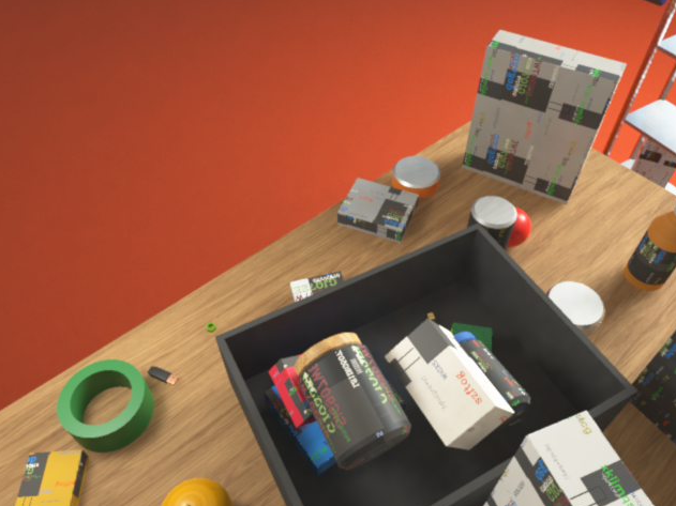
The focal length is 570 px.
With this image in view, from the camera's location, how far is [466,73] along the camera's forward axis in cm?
273.4

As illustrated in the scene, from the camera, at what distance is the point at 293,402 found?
659 mm

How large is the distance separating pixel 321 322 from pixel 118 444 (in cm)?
30.0

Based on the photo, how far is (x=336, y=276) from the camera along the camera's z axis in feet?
2.882

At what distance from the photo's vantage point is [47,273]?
1972mm

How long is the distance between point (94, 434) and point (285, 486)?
267mm

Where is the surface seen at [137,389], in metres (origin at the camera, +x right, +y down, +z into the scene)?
(-0.257, 0.176, 0.738)

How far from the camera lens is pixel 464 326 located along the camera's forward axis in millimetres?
800

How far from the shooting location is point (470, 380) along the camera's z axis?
60.8cm

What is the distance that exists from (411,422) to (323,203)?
4.887ft

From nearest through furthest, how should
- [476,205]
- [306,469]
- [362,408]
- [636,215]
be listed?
[362,408] → [306,469] → [476,205] → [636,215]

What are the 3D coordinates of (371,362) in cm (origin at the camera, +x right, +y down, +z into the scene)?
(3.6, 11.9, 62.5)

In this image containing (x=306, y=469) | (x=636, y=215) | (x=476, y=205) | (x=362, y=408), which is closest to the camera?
(x=362, y=408)

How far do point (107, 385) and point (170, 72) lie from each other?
89.99 inches

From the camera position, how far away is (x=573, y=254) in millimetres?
938

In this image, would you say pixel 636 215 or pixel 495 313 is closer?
pixel 495 313

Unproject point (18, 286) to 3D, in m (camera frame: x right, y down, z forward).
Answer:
(-1.071, 0.112, 1.938)

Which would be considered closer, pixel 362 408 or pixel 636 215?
pixel 362 408

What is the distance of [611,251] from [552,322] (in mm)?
284

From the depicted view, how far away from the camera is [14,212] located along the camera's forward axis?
7.093 ft

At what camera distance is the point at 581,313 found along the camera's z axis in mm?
820

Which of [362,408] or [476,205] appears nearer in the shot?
[362,408]

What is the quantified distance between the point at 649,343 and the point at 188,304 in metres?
0.688
